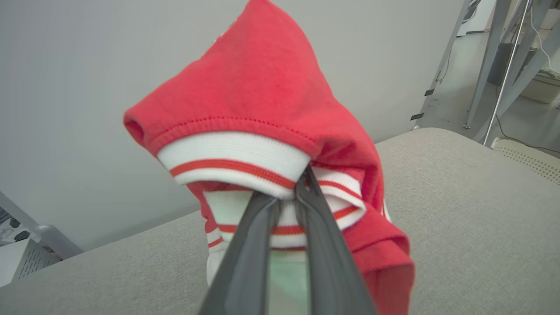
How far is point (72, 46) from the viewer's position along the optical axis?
1.080 ft

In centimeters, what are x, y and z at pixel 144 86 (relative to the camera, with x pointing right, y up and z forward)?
(-25.7, 12.2, 40.2)

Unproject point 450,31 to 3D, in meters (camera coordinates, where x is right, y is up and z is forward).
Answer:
(0.470, 0.326, 0.562)

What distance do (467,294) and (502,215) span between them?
19.9cm

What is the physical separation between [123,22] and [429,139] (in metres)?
0.725

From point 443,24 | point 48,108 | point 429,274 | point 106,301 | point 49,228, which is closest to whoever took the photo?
point 106,301

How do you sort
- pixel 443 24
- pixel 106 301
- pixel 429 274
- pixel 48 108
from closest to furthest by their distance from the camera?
1. pixel 106 301
2. pixel 429 274
3. pixel 48 108
4. pixel 443 24

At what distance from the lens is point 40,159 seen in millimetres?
418

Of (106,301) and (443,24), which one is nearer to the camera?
(106,301)

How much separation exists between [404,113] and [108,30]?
2.602 feet

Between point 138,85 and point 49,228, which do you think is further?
point 49,228

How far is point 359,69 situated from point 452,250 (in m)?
0.426

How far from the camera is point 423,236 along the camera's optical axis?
1.066ft

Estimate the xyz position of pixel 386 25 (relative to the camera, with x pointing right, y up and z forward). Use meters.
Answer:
(0.252, 0.293, 0.488)

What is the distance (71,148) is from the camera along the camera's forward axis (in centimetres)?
42.6

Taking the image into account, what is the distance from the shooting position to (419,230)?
33.3 cm

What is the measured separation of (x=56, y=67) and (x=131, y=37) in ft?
0.446

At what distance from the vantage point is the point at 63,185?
1.520 ft

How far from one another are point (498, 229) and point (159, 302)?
0.522m

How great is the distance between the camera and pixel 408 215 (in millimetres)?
359

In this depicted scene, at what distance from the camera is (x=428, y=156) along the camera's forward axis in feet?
1.654

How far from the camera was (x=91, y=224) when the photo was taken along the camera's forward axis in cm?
52.8

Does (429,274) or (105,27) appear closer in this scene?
(429,274)
